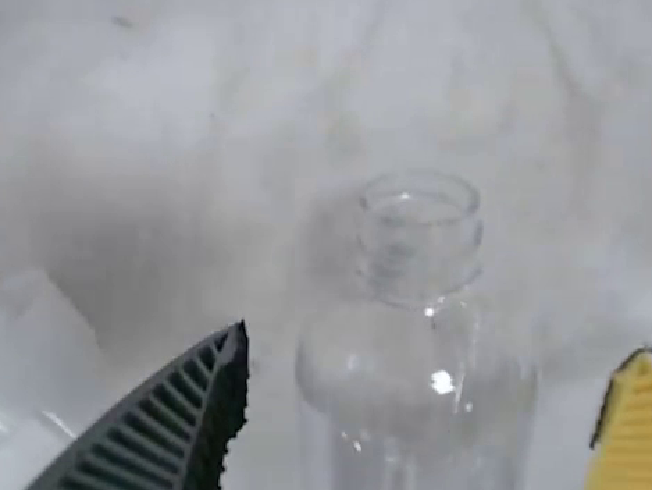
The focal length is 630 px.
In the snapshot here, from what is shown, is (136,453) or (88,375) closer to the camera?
(136,453)

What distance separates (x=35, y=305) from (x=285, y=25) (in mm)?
78

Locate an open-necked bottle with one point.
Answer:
(414, 384)

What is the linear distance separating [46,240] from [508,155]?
0.299 feet

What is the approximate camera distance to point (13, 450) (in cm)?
15.2

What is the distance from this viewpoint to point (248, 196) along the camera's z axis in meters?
0.121

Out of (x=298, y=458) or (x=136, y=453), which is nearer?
(x=136, y=453)

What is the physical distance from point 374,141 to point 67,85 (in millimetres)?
56

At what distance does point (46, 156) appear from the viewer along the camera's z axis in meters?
0.116

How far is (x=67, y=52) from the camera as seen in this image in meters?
0.107

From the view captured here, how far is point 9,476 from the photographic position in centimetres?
15.6

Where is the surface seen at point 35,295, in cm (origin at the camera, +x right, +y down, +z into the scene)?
(-6.1, 1.1, 13.0)

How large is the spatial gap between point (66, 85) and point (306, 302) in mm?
63

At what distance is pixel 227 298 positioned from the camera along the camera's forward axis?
13.3 cm

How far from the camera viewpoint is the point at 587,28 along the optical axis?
0.106m

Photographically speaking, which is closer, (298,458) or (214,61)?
(214,61)

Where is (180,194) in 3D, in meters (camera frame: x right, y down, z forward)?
(-0.028, -0.010, 0.120)

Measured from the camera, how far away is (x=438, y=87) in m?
0.111
